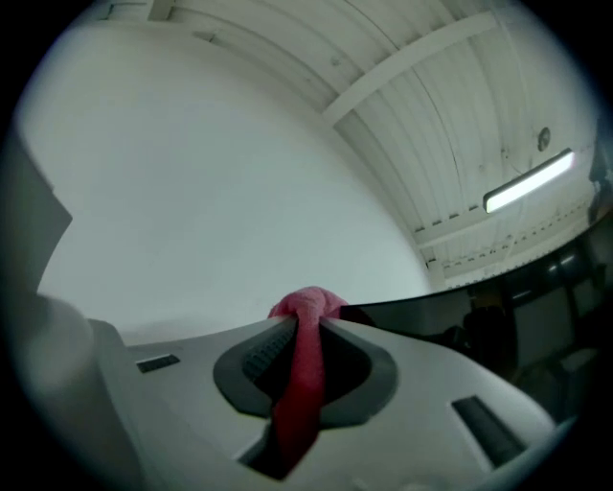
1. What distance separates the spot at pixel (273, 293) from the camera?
Roughly 22.2 centimetres from the viewpoint.
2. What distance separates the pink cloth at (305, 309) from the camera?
Roughly 10.3 centimetres from the viewpoint.
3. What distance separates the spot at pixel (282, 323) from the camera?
Roughly 8.9 centimetres from the viewpoint.
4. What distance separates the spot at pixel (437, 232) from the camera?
Roughly 144.0 centimetres from the viewpoint.
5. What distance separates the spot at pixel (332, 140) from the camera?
Roughly 66.5 centimetres from the viewpoint.
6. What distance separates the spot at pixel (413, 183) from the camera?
Roughly 112.5 centimetres from the viewpoint.
